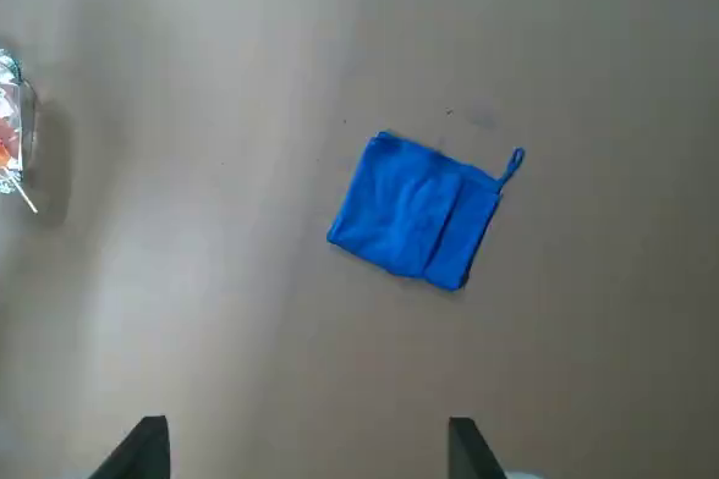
[INFO] the blue dishcloth at x=418, y=208 approach depth from fingertips (metres): 0.417
[INFO] wrist-cam fingertip alignment to the blue dishcloth at x=418, y=208 (metres; count right and down as positive): [0.103, -0.064]
